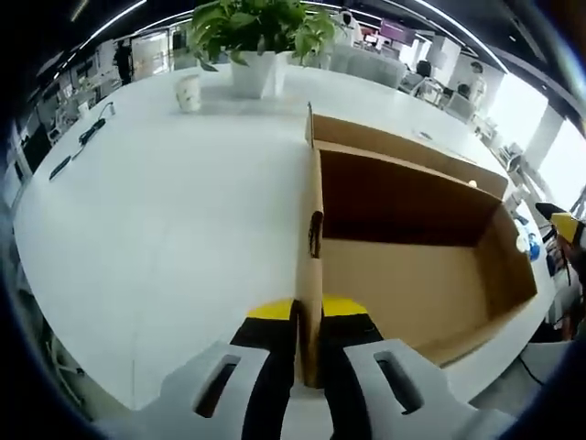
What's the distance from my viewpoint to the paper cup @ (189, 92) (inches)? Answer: 12.2 inches
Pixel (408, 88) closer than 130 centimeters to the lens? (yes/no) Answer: no
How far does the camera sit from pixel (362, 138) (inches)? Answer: 11.0 inches
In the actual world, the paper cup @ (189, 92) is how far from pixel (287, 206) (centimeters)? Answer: 35.3 centimeters
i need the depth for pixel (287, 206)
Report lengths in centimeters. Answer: 22.1 centimeters
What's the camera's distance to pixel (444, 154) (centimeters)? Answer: 27.6 centimeters
